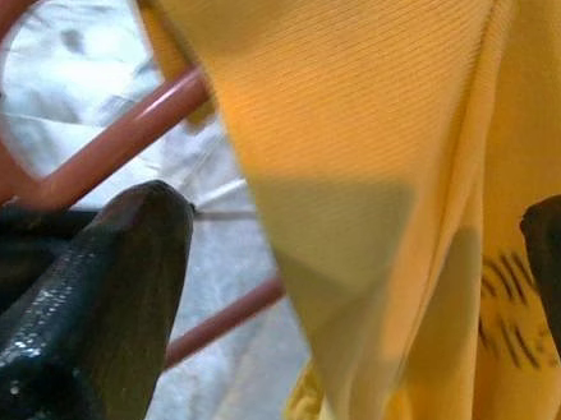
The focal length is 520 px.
Operator: Quick check: how far is pixel (400, 112) from pixel (40, 212)?
A) 5.9 centimetres B) 8.6 centimetres C) 2.8 centimetres D) 4.0 centimetres
Robot: B) 8.6 centimetres
Operator: Quick check: how far is pixel (407, 47) from pixel (128, 419)?
A) 6.8 centimetres B) 14.7 centimetres
Robot: A) 6.8 centimetres
Operator: Quick check: how far is pixel (5, 1) from pixel (294, 295)?
A) 7.7 centimetres B) 2.9 centimetres C) 4.7 centimetres
Robot: A) 7.7 centimetres
Operator: Depth comparison between pixel (40, 212) and pixel (128, 419): which is farther?
A) pixel (40, 212) B) pixel (128, 419)
Robot: A) pixel (40, 212)
Operator: how about pixel (400, 112), is it farther than 4 centimetres from the camera
A) No B) Yes
Robot: B) Yes
